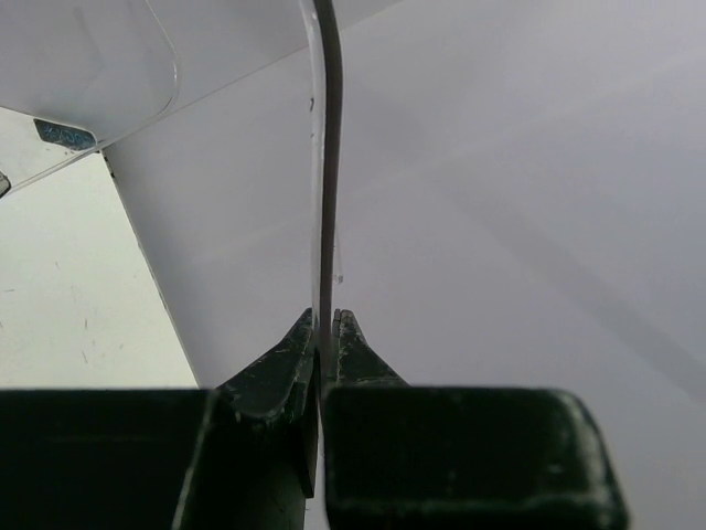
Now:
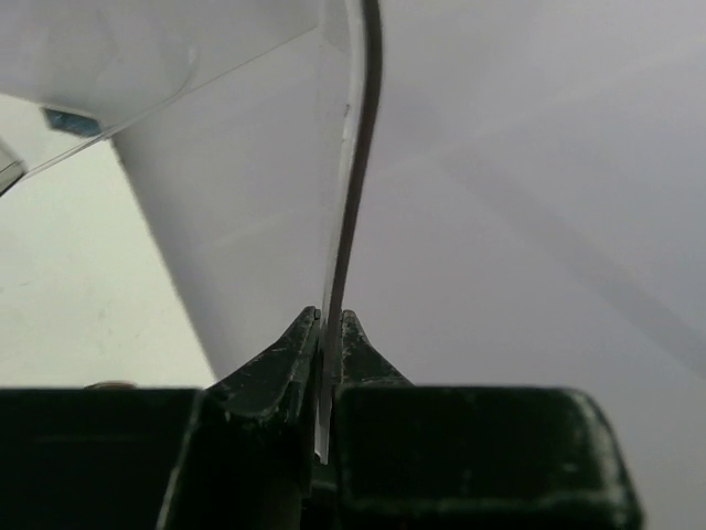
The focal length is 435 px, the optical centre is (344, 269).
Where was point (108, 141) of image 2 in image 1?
[99, 155]
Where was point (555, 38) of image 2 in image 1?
[535, 58]
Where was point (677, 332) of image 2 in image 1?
[661, 346]
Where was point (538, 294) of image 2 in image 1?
[523, 307]
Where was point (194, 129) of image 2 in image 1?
[185, 144]
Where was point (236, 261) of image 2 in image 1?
[224, 273]
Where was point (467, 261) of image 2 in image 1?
[452, 274]
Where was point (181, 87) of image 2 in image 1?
[173, 103]
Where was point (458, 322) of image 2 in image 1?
[444, 335]
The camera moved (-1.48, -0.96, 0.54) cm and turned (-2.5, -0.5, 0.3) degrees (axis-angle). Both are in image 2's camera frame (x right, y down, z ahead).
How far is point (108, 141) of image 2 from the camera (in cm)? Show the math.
In image 1: (99, 155)
Lens distortion: small
With the camera's turn undone = (99, 155) rotated by (2.5, 0.5, -0.3) degrees = (100, 136)
Parallax in x = 100 - 108 = -8 px, too small to triangulate
Estimated depth ≈ 68.1 cm
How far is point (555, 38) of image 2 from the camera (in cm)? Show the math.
In image 1: (535, 58)
Lens distortion: small
With the camera's turn undone = (535, 58) rotated by (2.5, 0.5, -0.3) degrees = (543, 32)
Parallax in x = 543 - 555 = -12 px
Pixels from centre = 543 - 344 = 199 px
Depth = (focal length * move right - pixels from centre * move ahead) / parallax = (435 * (-1.48) - 199 * 0.54) / (-12) = (-643.8 - 107.46) / (-12) = -751.26 / (-12) = 62.6 cm
